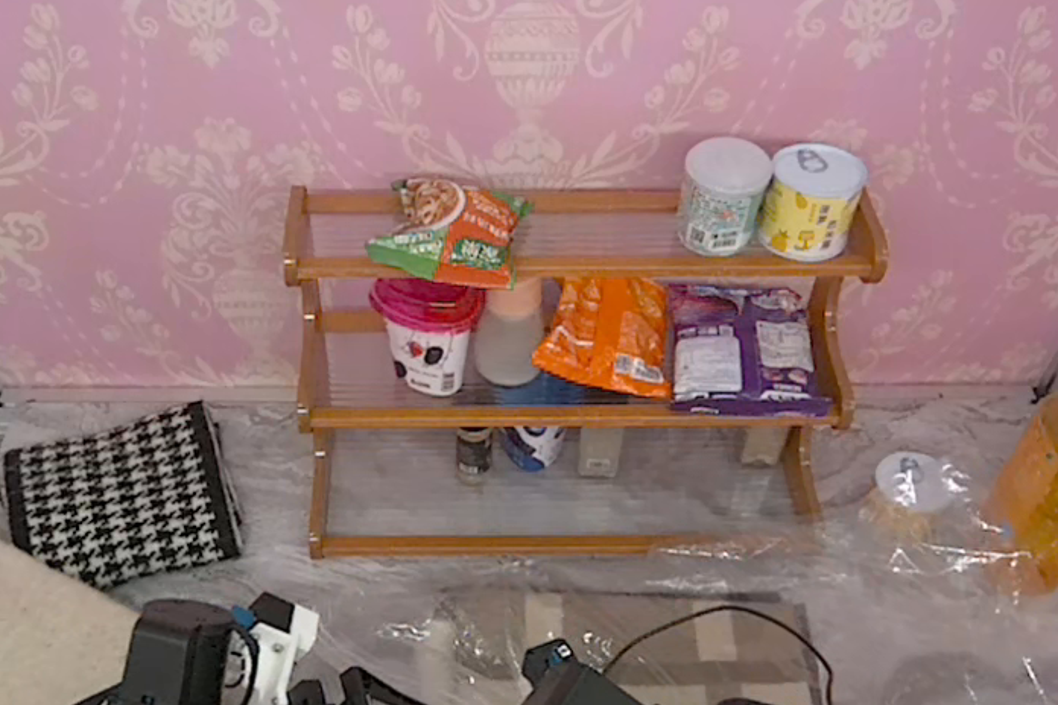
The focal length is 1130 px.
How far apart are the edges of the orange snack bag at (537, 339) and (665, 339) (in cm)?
12.5
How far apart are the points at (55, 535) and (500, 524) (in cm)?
42.8
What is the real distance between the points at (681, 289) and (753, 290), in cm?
6.7
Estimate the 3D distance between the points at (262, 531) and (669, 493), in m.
0.412
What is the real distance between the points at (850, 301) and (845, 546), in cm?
27.8
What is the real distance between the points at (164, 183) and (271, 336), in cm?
20.0
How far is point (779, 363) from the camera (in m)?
1.006
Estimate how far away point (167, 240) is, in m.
1.112
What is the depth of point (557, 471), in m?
1.148
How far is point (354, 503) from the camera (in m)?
1.139
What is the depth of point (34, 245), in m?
1.118
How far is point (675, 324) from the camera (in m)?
1.052
